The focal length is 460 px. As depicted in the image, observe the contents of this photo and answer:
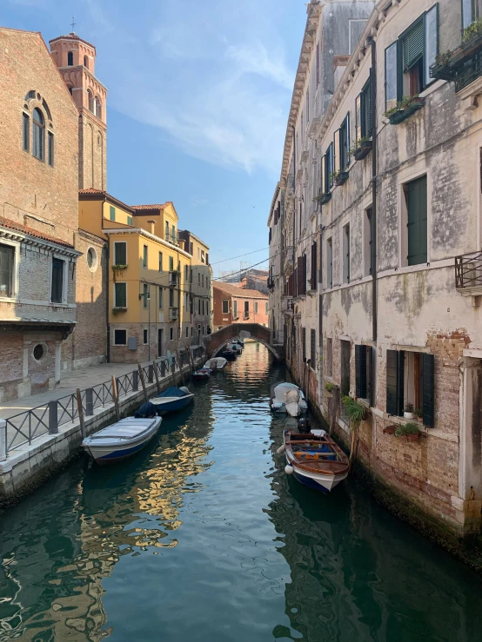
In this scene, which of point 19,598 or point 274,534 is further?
point 274,534

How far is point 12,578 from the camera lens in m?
6.86

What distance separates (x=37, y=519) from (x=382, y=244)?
856 centimetres

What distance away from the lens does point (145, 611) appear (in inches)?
240

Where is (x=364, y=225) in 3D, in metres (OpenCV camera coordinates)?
(2.84, -2.19, 10.60)

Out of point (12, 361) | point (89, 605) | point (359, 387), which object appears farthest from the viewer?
point (12, 361)

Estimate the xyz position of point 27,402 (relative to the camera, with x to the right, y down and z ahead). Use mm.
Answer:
(-6595, 2525, 14289)

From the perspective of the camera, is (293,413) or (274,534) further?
(293,413)

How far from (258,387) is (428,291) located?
19.5 meters

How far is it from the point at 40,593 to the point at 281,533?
4.03 m

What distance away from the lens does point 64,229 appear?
20.2 metres

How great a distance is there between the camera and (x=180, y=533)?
838 cm

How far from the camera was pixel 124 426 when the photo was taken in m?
13.9

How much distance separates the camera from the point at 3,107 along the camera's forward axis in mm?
15203

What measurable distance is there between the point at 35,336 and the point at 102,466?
5974mm

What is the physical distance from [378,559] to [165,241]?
27578 mm

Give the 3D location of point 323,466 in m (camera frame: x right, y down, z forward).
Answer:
(1.71, 3.02, 9.61)

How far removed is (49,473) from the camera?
34.6 feet

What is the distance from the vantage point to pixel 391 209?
888cm

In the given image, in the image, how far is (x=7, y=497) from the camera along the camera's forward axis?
8.88m

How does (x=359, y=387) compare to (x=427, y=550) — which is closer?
(x=427, y=550)

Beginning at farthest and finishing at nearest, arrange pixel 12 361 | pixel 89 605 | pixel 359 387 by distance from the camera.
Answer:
1. pixel 12 361
2. pixel 359 387
3. pixel 89 605

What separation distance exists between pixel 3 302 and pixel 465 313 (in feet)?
40.9
